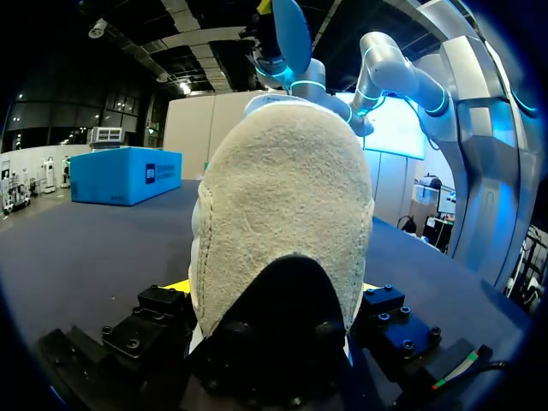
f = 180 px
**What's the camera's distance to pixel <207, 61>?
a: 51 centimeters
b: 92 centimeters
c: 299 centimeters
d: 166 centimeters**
c

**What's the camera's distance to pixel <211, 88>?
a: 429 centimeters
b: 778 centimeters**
a

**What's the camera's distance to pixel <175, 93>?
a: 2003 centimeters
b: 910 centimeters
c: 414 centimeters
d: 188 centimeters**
c

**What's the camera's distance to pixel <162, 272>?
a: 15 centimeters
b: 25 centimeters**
a

